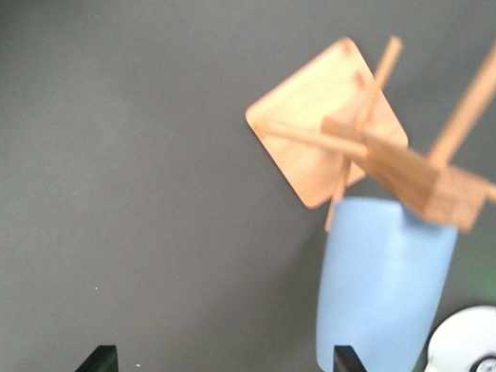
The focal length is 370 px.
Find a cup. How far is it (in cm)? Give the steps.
Pixel: (386, 265)
Endpoints: (321, 276), (436, 307)
Apparent size = √((436 - 321)² + (307 - 276)²) = 119 px
Physical size ≈ 7.8 cm
Distance from the camera = focal length × physical size / apparent size = 370 × 7.8 / 119 = 24.3 cm
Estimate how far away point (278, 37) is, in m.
0.457
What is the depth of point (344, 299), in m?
0.252
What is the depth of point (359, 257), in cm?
23.8
